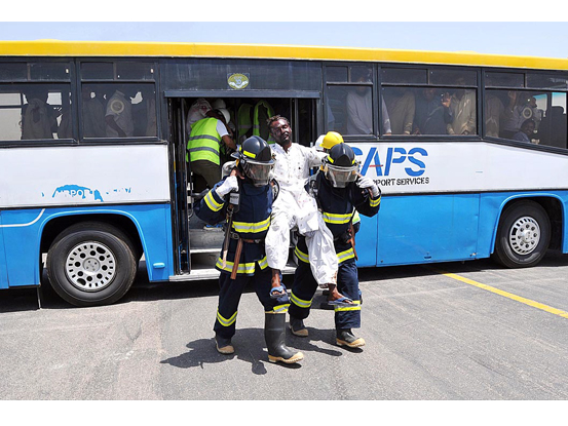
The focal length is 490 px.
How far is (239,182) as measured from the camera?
164 inches

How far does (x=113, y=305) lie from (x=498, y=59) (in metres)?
6.22

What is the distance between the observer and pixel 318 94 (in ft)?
21.0

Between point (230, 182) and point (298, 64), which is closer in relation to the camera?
point (230, 182)

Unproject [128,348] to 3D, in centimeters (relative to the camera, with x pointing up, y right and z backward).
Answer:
(-126, -144, -457)

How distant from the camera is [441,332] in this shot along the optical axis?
16.0 ft

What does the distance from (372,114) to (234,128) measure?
224 centimetres

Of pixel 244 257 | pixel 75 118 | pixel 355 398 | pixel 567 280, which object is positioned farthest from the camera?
pixel 567 280

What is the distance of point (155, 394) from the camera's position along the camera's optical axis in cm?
363

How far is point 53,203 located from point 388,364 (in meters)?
4.13

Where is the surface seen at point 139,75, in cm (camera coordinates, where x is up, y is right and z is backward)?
(165, -173, -590)

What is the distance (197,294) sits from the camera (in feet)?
21.3

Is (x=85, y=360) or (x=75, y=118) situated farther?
(x=75, y=118)

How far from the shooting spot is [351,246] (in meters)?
4.62

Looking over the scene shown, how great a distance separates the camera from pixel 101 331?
16.7ft

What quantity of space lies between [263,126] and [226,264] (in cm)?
363

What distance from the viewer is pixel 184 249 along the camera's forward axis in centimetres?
641

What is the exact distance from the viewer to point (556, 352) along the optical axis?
429cm

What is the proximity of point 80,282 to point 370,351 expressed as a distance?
3.62 metres

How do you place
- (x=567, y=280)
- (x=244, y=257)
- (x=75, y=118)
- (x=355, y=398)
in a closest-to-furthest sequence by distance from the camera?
(x=355, y=398)
(x=244, y=257)
(x=75, y=118)
(x=567, y=280)

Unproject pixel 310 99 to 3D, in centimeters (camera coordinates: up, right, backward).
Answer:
(151, 35, -653)

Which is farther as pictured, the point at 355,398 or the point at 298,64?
the point at 298,64

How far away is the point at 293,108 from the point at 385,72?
1.35 m
